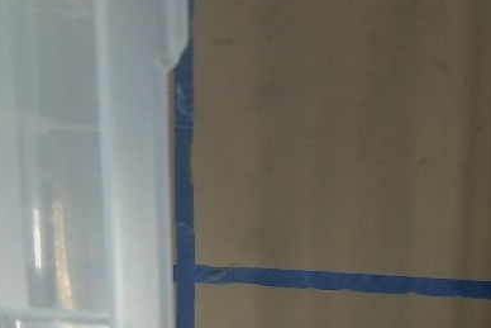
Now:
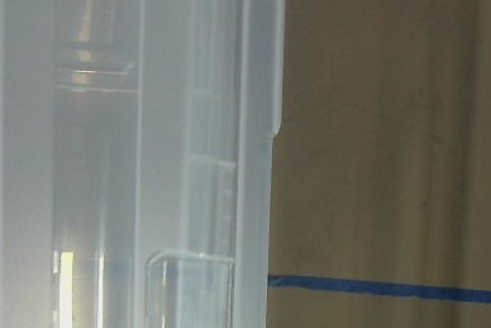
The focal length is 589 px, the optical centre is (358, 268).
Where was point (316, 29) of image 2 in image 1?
out of view
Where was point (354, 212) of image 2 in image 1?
[324, 175]
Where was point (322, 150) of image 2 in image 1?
[273, 86]
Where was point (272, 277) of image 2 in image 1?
[211, 271]
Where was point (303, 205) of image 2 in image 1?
[250, 168]
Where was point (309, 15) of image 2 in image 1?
out of view
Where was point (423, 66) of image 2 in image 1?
out of view
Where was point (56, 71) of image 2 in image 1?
out of view
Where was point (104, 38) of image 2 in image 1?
out of view
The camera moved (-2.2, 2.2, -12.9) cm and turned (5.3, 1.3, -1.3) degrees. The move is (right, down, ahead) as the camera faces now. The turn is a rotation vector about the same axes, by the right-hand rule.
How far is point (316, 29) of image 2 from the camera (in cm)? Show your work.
Match in image 1: out of view, so can't triangulate
Estimated depth ≈ 42.8 cm
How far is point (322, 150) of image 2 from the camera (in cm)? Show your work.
Match in image 1: (273, 86)
Lens distortion: small
Corrected for the turn = (273, 86) rotated by (-5.3, -1.3, 1.3) degrees = (265, 142)
Parallax in x = 265 - 322 = -57 px
Pixels from centre = 265 - 358 = -93 px
Depth = (focal length * move right - pixels from centre * move ahead) / parallax = (589 * (-2.2) - (-93) * (-12.9)) / (-57) = (-1295.8 - 1199.7) / (-57) = -2495.5 / (-57) = 43.8 cm
